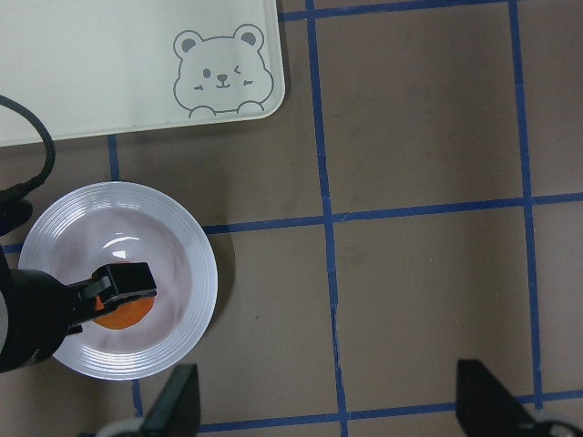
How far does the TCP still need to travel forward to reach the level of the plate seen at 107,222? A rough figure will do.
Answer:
32 centimetres.
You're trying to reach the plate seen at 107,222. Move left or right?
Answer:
Left.
